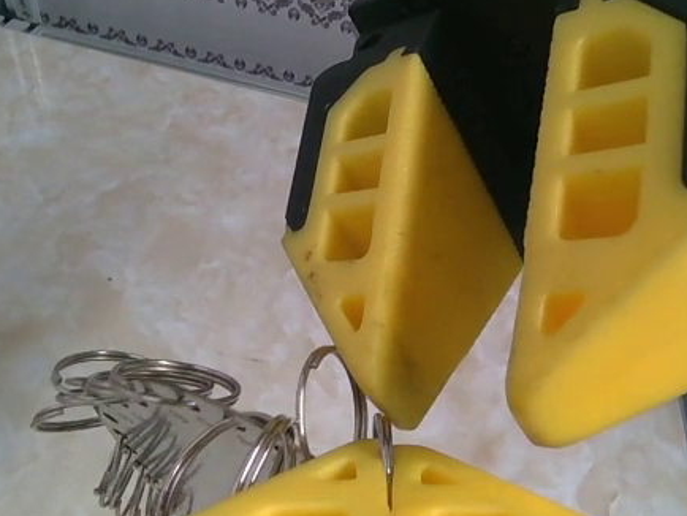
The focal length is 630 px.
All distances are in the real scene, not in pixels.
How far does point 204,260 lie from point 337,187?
0.401 meters

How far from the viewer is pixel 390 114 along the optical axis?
0.111 meters

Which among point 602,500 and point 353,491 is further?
point 602,500

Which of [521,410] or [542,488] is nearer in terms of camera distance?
[521,410]

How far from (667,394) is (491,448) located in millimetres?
362

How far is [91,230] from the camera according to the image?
50.6cm

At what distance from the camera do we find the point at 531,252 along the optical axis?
0.083m

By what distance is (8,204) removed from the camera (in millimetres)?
511

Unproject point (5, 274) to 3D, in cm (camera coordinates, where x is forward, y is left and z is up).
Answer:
(46.8, 24.5, -1.2)

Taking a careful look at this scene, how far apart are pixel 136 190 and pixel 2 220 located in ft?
0.337

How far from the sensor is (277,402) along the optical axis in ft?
1.398

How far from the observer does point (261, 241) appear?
1.707ft

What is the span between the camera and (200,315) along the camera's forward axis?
0.465 m

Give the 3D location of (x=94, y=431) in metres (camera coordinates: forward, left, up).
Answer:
(0.399, 0.155, -0.108)

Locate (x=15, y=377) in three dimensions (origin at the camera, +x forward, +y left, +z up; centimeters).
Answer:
(41.6, 21.2, -7.7)

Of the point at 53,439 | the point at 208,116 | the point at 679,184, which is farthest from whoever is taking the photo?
the point at 208,116

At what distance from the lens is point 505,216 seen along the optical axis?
13.6cm

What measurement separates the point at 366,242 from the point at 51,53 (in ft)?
2.153

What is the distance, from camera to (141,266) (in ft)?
1.600

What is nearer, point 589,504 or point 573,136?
point 573,136

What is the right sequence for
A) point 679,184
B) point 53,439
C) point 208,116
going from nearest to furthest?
point 679,184 → point 53,439 → point 208,116

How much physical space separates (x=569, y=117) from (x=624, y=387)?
0.038m

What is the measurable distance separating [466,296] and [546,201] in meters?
0.038
